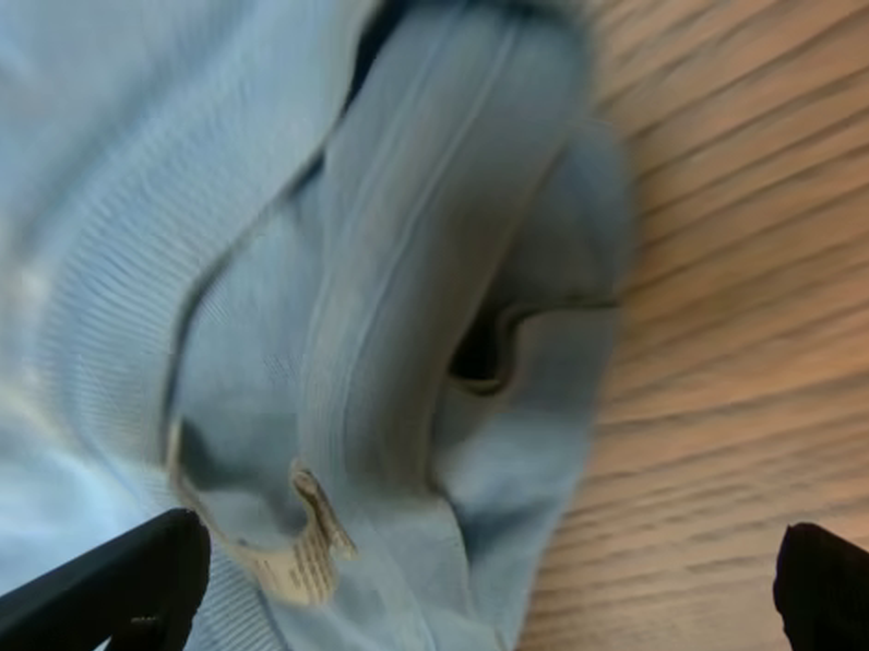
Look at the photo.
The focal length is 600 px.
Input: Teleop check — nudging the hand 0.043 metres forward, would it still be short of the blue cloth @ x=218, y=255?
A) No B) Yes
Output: B) Yes
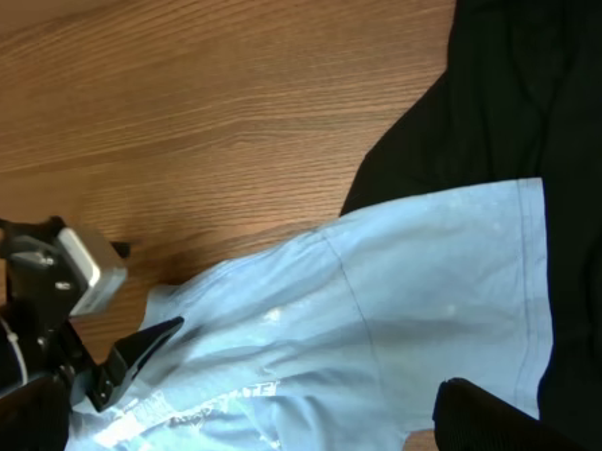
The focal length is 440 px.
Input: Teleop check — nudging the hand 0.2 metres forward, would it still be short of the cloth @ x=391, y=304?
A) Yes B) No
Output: A) Yes
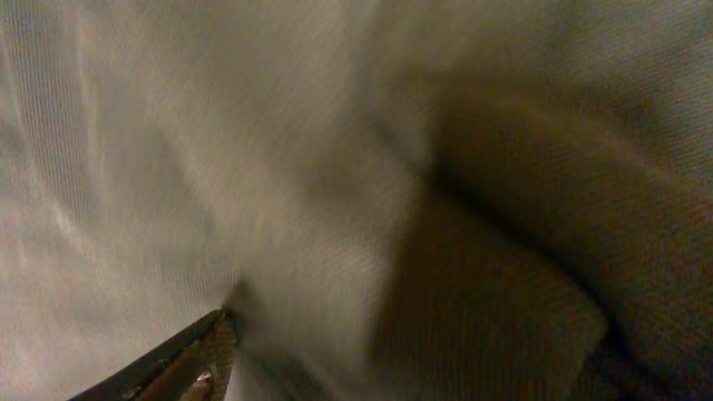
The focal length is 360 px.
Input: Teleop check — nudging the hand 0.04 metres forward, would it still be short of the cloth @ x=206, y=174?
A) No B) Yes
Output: A) No
